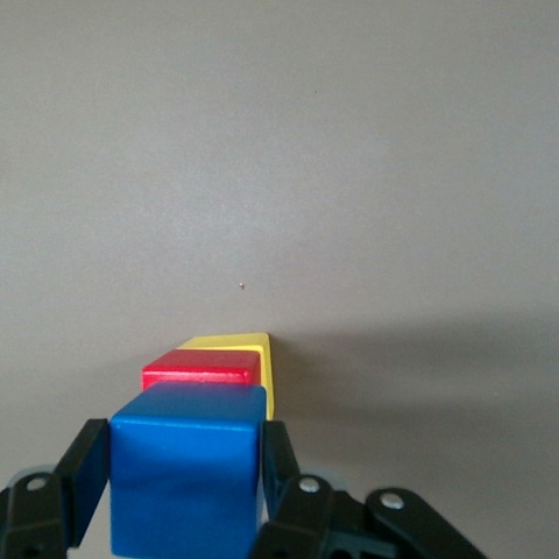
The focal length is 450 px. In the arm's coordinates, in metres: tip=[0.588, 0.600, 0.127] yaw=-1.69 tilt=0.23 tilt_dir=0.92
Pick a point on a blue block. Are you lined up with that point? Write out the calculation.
Blue block: at (185, 439)
Where the gripper would land: (188, 445)
Offset right in the picture: about 0.004 m
Offset up in the picture: about 0.009 m
Picture right, in the arm's axes = (cos(yaw), sin(yaw)) = (cos(-1.69), sin(-1.69)) = (-0.119, -0.993)
Picture up, in the arm's axes = (-sin(yaw), cos(yaw)) = (0.993, -0.119)
Move = offset right * picture right + offset up * picture up = 0.004 * (-0.119, -0.993) + 0.009 * (0.993, -0.119) = (0.008, -0.005) m
New position = tip + move = (0.588, 0.600) + (0.008, -0.005) = (0.596, 0.595) m
Length of the move = sqrt(0.008^2 + (-0.005)^2) = 0.009 m
Lined up (within 0.02 m)? 0.009 < 0.02, so yes
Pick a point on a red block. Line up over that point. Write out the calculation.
Red block: at (181, 366)
Where the gripper would land: (188, 445)
Offset right in the picture: about -0.012 m
Offset up in the picture: about 0.022 m
Picture right, in the arm's axes = (cos(yaw), sin(yaw)) = (cos(-1.69), sin(-1.69)) = (-0.119, -0.993)
Picture up, in the arm's axes = (-sin(yaw), cos(yaw)) = (0.993, -0.119)
Move = offset right * picture right + offset up * picture up = -0.012 * (-0.119, -0.993) + 0.022 * (0.993, -0.119) = (0.023, 0.009) m
New position = tip + move = (0.588, 0.600) + (0.023, 0.009) = (0.611, 0.609) m
Length of the move = sqrt(0.023^2 + 0.009^2) = 0.025 m
Lined up already (within 0.02 m)? 0.025 >= 0.02, so no
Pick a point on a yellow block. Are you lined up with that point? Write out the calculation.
Yellow block: at (253, 342)
Where the gripper would land: (188, 445)
Offset right in the picture: about 0.012 m
Offset up in the picture: about 0.025 m
Picture right, in the arm's axes = (cos(yaw), sin(yaw)) = (cos(-1.69), sin(-1.69)) = (-0.119, -0.993)
Picture up, in the arm's axes = (-sin(yaw), cos(yaw)) = (0.993, -0.119)
Move = offset right * picture right + offset up * picture up = 0.012 * (-0.119, -0.993) + 0.025 * (0.993, -0.119) = (0.023, -0.015) m
New position = tip + move = (0.588, 0.600) + (0.023, -0.015) = (0.611, 0.585) m
Length of the move = sqrt(0.023^2 + (-0.015)^2) = 0.027 m
Lined up (within 0.02 m)? 0.027 >= 0.02, so no
